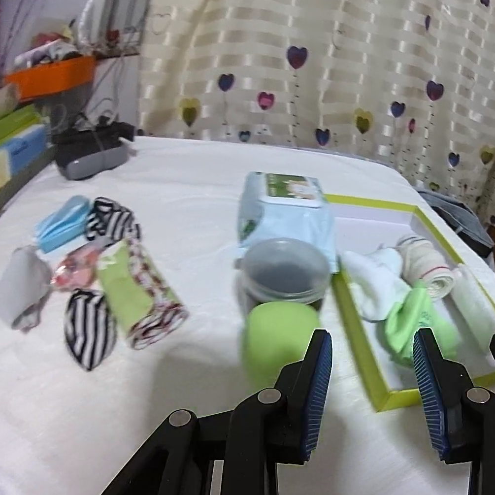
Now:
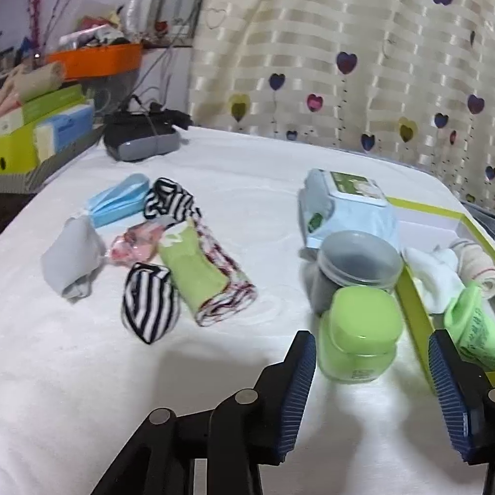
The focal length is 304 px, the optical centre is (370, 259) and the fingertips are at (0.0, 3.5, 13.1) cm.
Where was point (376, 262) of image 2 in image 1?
[304, 271]
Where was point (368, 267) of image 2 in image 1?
[295, 277]
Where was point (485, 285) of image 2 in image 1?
[436, 284]
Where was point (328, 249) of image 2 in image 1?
[251, 261]
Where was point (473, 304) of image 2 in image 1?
[419, 308]
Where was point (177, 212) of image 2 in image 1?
[114, 232]
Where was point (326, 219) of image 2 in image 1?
[256, 226]
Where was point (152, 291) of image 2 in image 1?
[88, 317]
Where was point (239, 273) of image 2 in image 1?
[166, 292]
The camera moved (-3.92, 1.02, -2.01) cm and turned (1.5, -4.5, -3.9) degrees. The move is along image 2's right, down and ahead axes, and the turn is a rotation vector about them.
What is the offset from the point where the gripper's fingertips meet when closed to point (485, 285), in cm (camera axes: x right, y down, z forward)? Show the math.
In image 1: (436, 284)
Lens distortion: too large to triangulate
Depth by eye ≈ 32.4 cm
Right of the camera ≈ 13.0 cm
Down from the camera ≈ 3.0 cm
Offset = (right, down, depth) - fingertips = (13.0, 3.0, 32.4) - (0.0, 3.5, 13.1) = (13.0, -0.5, 19.3) cm
Between the fingers? no
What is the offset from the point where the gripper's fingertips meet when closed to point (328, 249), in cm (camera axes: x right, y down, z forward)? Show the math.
In image 1: (251, 261)
Lens distortion: too large to triangulate
Depth by eye ≈ 24.2 cm
Right of the camera = (x - centre x) * depth / focal length = (328 - 370) * 24.2 / 304 = -3.3 cm
Down from the camera = (y - centre y) * depth / focal length = (249 - 259) * 24.2 / 304 = -0.8 cm
Offset = (right, down, depth) - fingertips = (-3.3, -0.8, 24.2) - (0.0, 3.5, 13.1) = (-3.3, -4.3, 11.1) cm
Between the fingers? no
